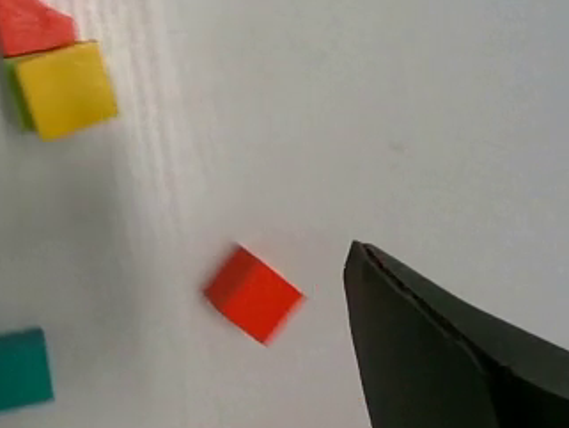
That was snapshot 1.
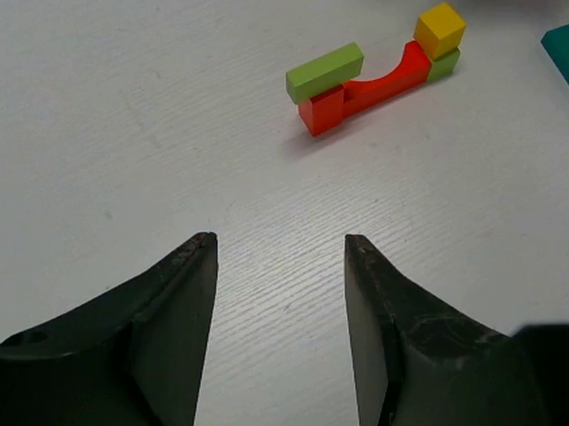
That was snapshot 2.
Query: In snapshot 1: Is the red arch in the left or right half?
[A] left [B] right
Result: A
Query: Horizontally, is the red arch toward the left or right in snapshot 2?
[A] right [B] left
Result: A
